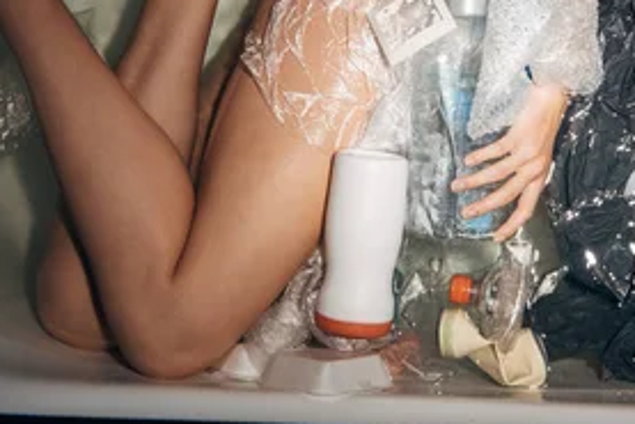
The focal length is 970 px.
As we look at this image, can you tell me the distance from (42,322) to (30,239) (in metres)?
0.12

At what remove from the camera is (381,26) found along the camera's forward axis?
3.44 feet

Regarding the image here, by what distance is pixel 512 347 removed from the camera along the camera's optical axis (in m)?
1.13

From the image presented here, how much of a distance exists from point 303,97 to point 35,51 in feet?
0.95

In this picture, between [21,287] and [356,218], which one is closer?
[356,218]

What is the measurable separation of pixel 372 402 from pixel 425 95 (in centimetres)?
35

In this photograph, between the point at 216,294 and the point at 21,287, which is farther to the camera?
the point at 21,287

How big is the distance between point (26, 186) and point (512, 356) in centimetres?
67

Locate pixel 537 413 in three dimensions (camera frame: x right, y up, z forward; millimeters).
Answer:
(235, -215, 1027)

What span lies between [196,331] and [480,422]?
329mm

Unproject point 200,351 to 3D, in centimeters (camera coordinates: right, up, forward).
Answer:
(-13, -16, 114)

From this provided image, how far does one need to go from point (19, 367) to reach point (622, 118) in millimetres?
756

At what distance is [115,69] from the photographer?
3.98 feet

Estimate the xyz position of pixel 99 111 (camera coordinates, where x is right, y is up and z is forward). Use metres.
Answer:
(-0.23, 0.11, 1.05)

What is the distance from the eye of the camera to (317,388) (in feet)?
3.57

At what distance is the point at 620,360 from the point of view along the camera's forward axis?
1.13 meters

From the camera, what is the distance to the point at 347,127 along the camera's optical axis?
106 centimetres

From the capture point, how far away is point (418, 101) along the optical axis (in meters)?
1.12

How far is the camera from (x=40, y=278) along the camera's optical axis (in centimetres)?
122

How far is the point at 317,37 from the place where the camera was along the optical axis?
1.06 metres
